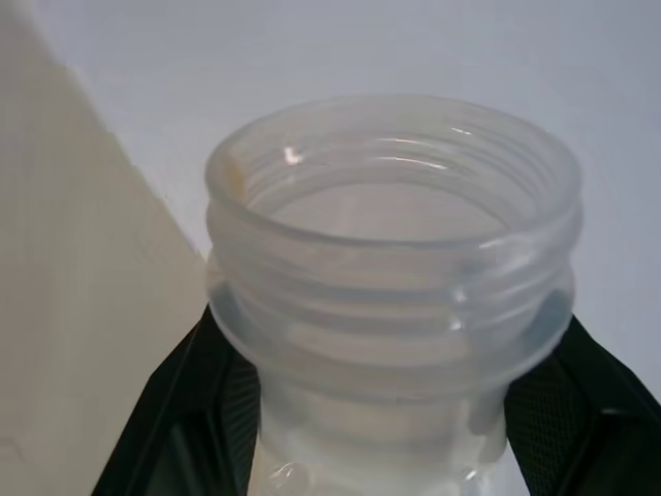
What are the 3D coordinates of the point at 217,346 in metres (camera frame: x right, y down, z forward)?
(-0.018, 0.017, 0.068)

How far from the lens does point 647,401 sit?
0.063 m

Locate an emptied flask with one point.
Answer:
(387, 269)

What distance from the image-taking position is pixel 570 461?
6.3cm

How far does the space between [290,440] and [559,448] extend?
0.160 ft

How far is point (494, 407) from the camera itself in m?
0.076

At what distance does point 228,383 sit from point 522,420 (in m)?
0.051

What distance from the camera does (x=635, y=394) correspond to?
64mm

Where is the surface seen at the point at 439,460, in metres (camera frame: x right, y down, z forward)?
(0.023, 0.042, 0.080)

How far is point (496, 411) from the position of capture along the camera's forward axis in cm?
7.6

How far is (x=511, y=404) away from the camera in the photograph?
0.074 metres

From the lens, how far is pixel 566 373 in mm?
64

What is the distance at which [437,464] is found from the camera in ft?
0.263
